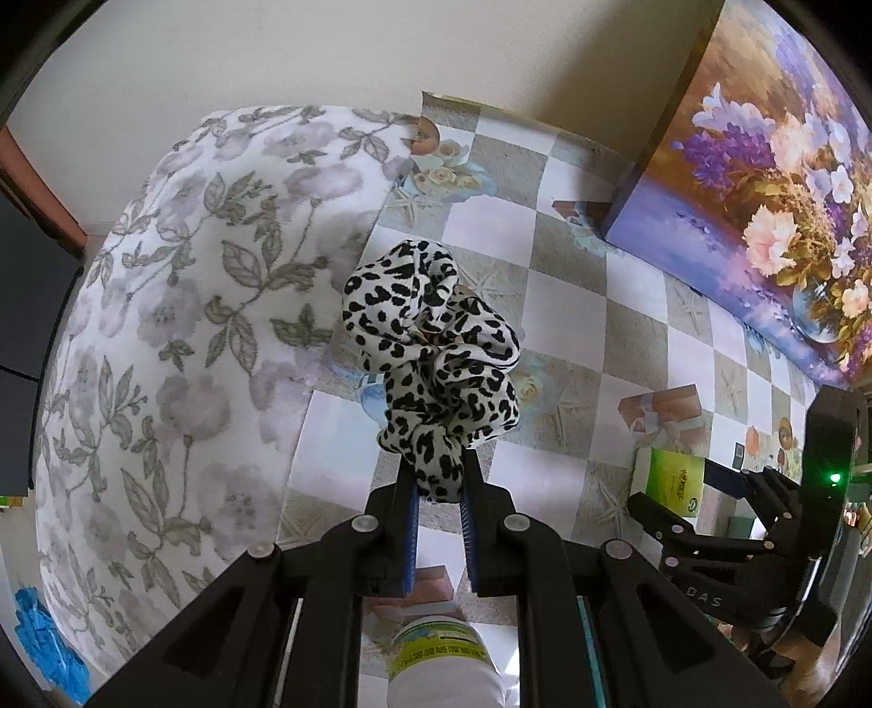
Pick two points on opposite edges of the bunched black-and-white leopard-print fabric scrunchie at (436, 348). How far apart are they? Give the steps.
True span ≈ 7.6 cm
Edge pixels: (352, 274), (489, 440)
Span in the image = √((489 - 352)² + (440 - 274)²) = 215 px
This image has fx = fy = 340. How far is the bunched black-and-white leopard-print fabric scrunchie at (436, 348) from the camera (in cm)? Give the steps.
Depth = focal length · true span / span in the image = 340 · 7.6 / 215 = 12.0 cm
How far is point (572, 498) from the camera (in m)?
0.196
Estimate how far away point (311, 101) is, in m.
0.258
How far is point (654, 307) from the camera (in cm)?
23.6
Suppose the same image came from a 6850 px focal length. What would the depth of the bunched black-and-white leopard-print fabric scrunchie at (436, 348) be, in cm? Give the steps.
Depth = focal length · true span / span in the image = 6850 · 7.6 / 215 = 242.1 cm
